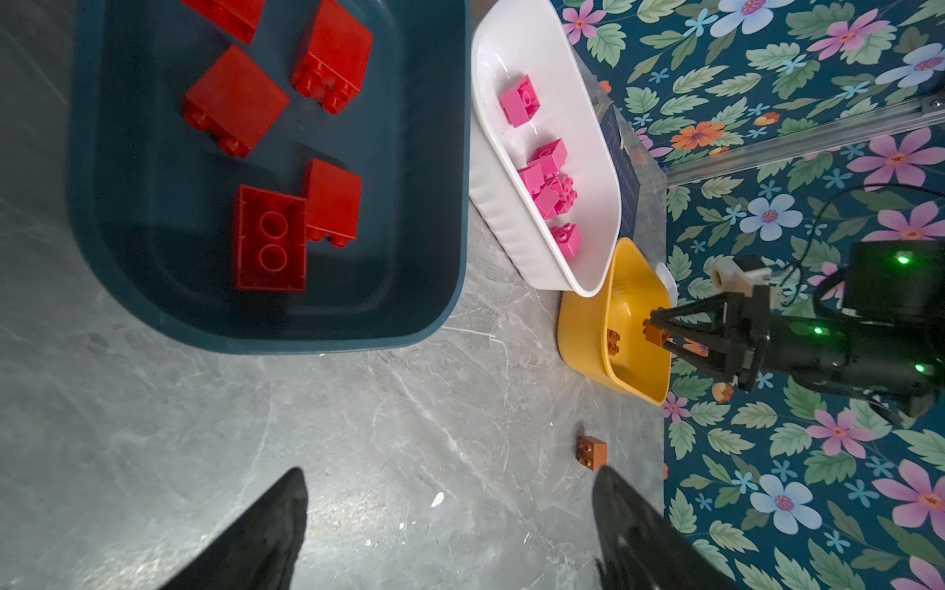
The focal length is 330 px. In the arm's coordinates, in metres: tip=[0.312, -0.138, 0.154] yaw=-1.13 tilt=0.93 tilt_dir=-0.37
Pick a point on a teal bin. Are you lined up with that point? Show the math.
Teal bin: at (428, 204)
Spot straight below the gripper: (295, 409)
Error right in the picture: about 0.064 m
Error up in the picture: about 0.122 m
Picture right, in the arm's axes = (cos(yaw), sin(yaw)) = (cos(-1.13), sin(-1.13)) = (0.427, -0.904)
Picture up, in the arm's axes = (-sin(yaw), cos(yaw)) = (0.904, 0.427)
Move = error right * picture right + error up * picture up = 0.064 * (0.427, -0.904) + 0.122 * (0.904, 0.427) = (0.138, -0.006) m
Target = tip + move = (0.312, -0.138) + (0.138, -0.006) = (0.450, -0.144) m
Length of the move = sqrt(0.138^2 + (-0.006)^2) = 0.138 m
Lined up (within 0.02 m)? 0.138 >= 0.02, so no
